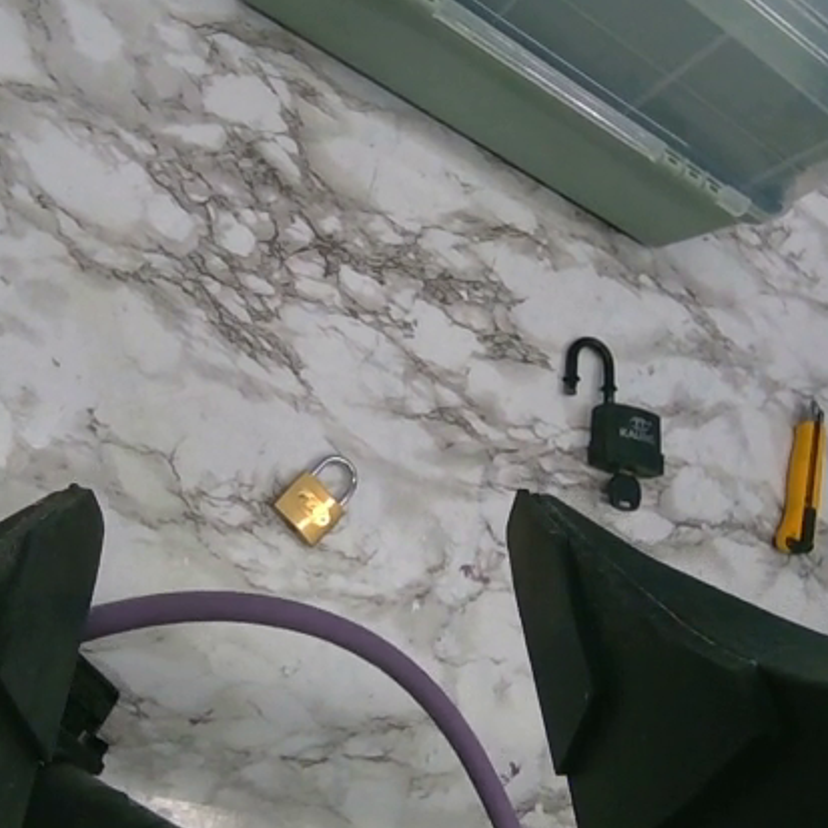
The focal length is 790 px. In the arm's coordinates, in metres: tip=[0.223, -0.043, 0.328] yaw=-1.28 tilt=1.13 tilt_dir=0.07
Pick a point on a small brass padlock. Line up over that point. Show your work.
Small brass padlock: at (303, 506)
Spot straight below the gripper: (79, 555)
Gap right in the picture: about 0.128 m
Gap up in the picture: about 0.032 m
Picture right, in the arm's axes = (cos(yaw), sin(yaw)) = (cos(-1.28), sin(-1.28)) = (0.287, -0.958)
Picture up, in the arm's axes = (-sin(yaw), cos(yaw)) = (0.958, 0.287)
Move = gap right * picture right + gap up * picture up = 0.128 * (0.287, -0.958) + 0.032 * (0.958, 0.287) = (0.067, -0.113) m
Goal = tip + move = (0.223, -0.043) + (0.067, -0.113) = (0.290, -0.156) m
Length of the move = sqrt(0.067^2 + (-0.113)^2) = 0.131 m
Lined up before moving (within 0.02 m)? 0.131 >= 0.02, so no
